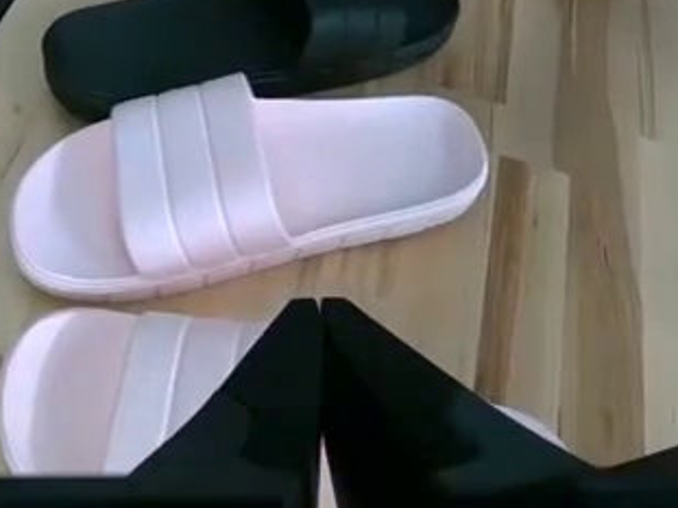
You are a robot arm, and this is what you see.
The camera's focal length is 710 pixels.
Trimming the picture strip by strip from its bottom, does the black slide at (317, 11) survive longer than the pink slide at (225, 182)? yes
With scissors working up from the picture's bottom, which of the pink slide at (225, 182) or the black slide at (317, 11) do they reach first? the pink slide
